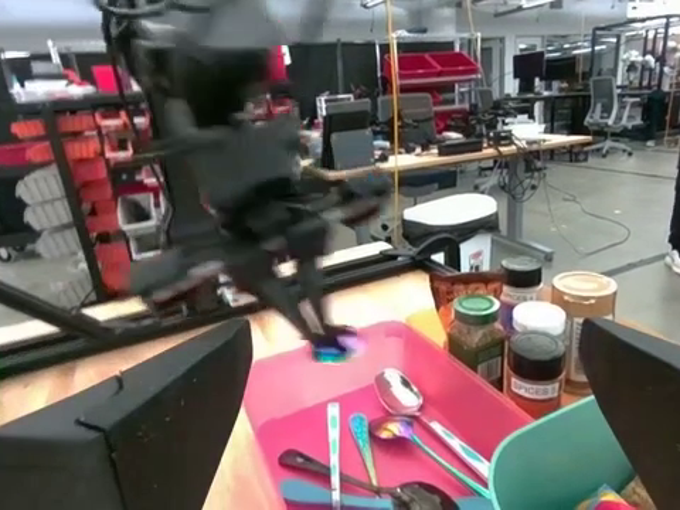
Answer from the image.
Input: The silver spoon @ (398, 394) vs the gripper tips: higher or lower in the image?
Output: lower
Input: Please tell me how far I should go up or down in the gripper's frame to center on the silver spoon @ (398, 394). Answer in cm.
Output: 23.4 down
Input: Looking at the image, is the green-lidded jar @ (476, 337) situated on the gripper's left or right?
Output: right
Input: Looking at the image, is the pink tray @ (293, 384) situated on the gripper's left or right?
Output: left
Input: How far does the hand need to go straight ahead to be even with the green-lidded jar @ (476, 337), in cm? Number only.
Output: 27.8
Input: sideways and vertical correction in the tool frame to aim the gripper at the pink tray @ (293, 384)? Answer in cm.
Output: 9.0 left, 23.0 down
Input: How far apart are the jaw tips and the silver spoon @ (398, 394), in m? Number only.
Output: 0.372
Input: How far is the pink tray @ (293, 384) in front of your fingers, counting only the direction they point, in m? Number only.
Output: 0.299
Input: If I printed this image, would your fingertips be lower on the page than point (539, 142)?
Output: yes
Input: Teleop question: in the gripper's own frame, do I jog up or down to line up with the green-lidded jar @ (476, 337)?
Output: down
